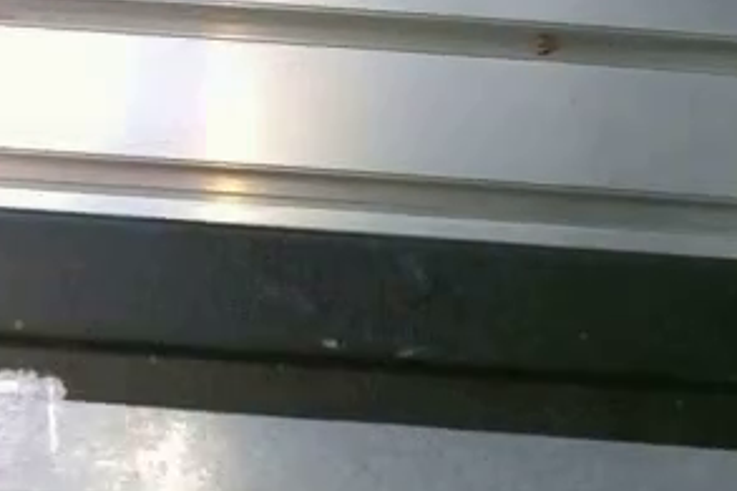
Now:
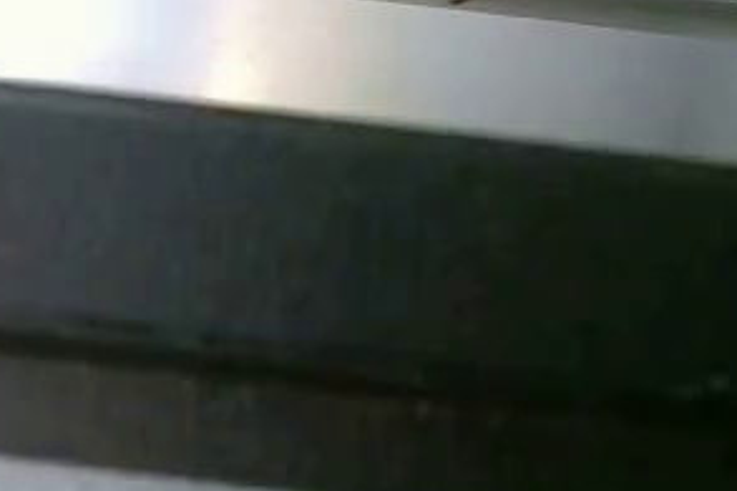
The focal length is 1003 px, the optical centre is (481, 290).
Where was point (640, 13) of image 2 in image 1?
[704, 58]
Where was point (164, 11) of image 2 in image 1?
[289, 75]
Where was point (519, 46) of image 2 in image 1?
[600, 91]
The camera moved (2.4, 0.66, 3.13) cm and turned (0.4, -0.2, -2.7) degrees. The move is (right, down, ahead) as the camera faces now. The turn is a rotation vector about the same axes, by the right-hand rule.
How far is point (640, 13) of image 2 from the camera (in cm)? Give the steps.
In image 1: (704, 58)
Lens distortion: small
Corrected for the turn = (704, 58) rotated by (-0.4, 0.2, 2.7) degrees = (718, 76)
Disparity in x = 718 - 640 = 78 px
Pixels from centre = 718 - 481 = 237 px
Depth = (focal length · move right - pixels from centre · move ahead) / disparity = (1003 · 2.4 - 237 · 3.13) / 78 = (2407.2 - 741.81) / 78 = 1665.39 / 78 = 21.4 cm
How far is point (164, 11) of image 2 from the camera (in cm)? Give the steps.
In image 1: (289, 75)
Lens distortion: small
Corrected for the turn = (289, 75) rotated by (-0.4, 0.2, 2.7) degrees = (303, 74)
Disparity in x = 303 - 164 = 139 px
Pixels from centre = 303 - 481 = -178 px
Depth = (focal length · move right - pixels from centre · move ahead) / disparity = (1003 · 2.4 - (-178) · 3.13) / 139 = (2407.2 - (-557.14)) / 139 = 2964.34 / 139 = 21.3 cm
